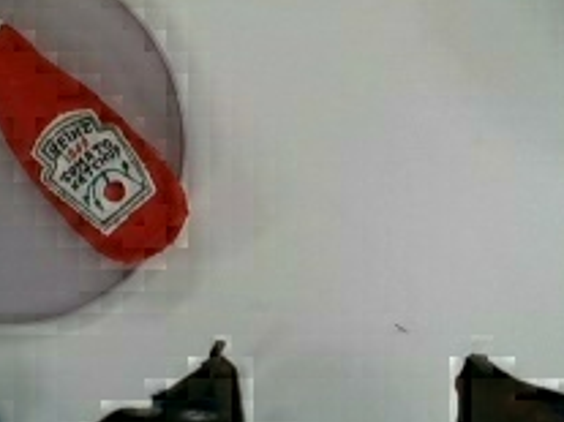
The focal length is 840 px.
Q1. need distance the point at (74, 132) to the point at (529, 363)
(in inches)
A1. approx. 13.4 inches

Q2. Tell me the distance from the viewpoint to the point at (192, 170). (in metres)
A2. approx. 0.563 metres

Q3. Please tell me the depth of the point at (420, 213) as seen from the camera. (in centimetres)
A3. approx. 59.4 centimetres

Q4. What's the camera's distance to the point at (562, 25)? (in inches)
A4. approx. 23.9 inches

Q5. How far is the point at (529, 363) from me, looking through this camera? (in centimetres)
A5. approx. 59.1 centimetres

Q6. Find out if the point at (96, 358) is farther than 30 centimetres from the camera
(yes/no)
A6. yes

